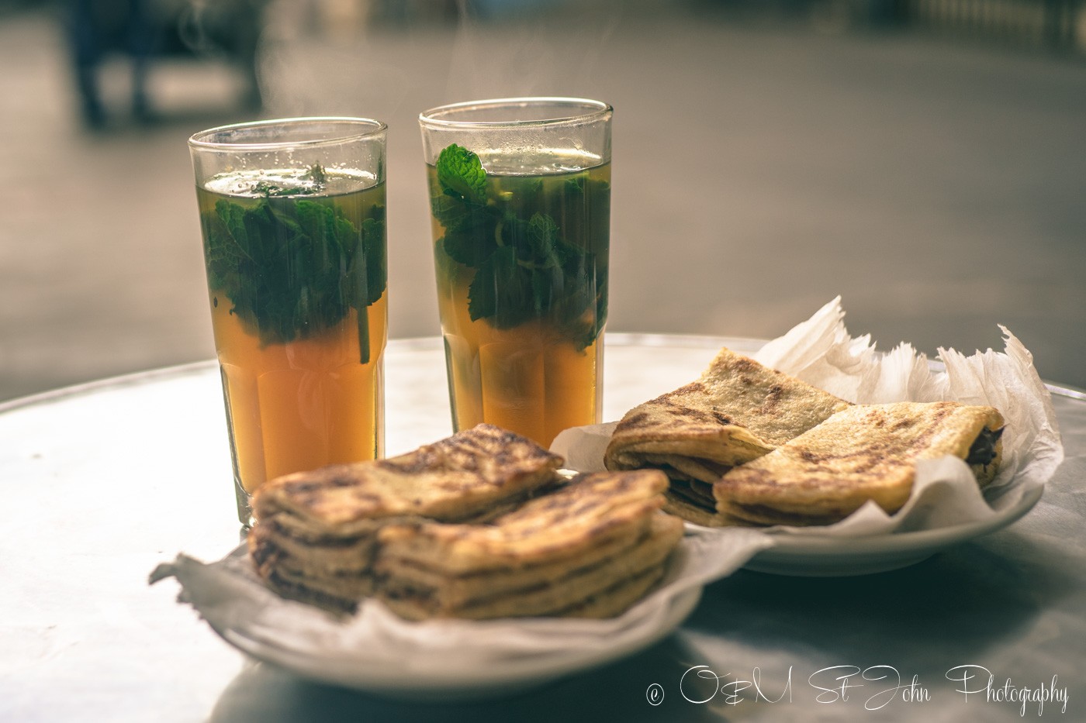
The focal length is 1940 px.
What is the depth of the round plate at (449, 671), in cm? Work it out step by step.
Opposite edges: (229, 644), (697, 604)
Real span ~ 13.4 cm
Span in the image = sqrt((697 - 229)**2 + (644 - 604)**2) = 470 px
Depth = focal length * real span / span in the image = 1940 * 13.4 / 470 = 55.3 cm
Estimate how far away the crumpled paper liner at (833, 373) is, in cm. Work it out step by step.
Opposite edges: (559, 437), (1001, 511)
Real span ~ 16.1 cm
Span in the image = sqrt((1001 - 559)**2 + (511 - 437)**2) = 448 px
Depth = focal length * real span / span in the image = 1940 * 16.1 / 448 = 69.7 cm
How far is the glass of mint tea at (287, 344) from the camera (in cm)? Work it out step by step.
Opposite edges: (284, 119), (330, 466)
Real span ~ 12.4 cm
Span in the image = sqrt((330 - 284)**2 + (466 - 119)**2) = 350 px
Depth = focal length * real span / span in the image = 1940 * 12.4 / 350 = 68.7 cm
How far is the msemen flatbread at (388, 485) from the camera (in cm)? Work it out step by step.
Opposite edges: (253, 518), (536, 444)
Real span ~ 9.1 cm
Span in the image = sqrt((536 - 253)**2 + (518 - 444)**2) = 293 px
Depth = focal length * real span / span in the image = 1940 * 9.1 / 293 = 60.3 cm
